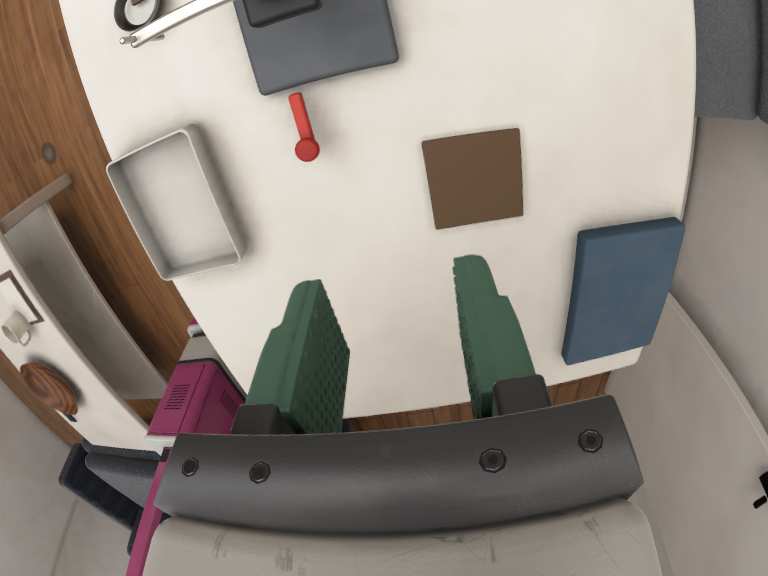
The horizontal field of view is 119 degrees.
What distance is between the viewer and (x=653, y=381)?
1.304 metres

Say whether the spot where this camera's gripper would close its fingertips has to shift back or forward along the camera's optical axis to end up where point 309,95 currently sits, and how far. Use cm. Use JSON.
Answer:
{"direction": "forward", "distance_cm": 17.8}

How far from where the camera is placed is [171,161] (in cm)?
33.7

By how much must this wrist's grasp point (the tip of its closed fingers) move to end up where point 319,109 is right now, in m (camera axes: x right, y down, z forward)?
(-0.065, -0.176, 0.187)

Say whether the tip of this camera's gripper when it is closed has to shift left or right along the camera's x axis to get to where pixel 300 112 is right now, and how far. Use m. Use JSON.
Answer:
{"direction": "left", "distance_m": 0.076}

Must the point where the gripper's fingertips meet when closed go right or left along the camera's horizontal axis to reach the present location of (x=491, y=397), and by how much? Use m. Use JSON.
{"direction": "right", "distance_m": 0.019}

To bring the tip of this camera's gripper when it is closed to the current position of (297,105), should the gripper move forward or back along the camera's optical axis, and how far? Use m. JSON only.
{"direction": "forward", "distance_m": 0.155}

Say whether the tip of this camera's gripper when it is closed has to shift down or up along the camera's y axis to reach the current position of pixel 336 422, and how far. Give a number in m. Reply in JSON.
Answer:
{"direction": "down", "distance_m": 0.035}

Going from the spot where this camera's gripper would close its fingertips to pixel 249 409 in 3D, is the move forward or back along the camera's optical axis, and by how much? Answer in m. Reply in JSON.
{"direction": "back", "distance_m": 0.049}

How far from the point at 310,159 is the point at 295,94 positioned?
0.196 feet

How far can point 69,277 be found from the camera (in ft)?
3.707

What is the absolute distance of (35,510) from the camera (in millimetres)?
1880

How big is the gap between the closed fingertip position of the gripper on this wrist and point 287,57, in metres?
0.266

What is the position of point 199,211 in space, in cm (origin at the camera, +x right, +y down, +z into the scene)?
(-20.7, -8.6, 37.5)

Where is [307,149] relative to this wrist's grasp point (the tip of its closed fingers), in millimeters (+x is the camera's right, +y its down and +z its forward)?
(-70, -127, 169)

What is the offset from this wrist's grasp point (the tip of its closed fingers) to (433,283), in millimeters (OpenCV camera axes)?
(55, -13, 311)

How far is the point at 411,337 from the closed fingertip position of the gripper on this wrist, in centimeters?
37.1

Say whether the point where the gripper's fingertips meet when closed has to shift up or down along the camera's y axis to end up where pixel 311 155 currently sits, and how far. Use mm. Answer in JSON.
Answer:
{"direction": "up", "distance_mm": 123}

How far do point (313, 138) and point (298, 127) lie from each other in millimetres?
17
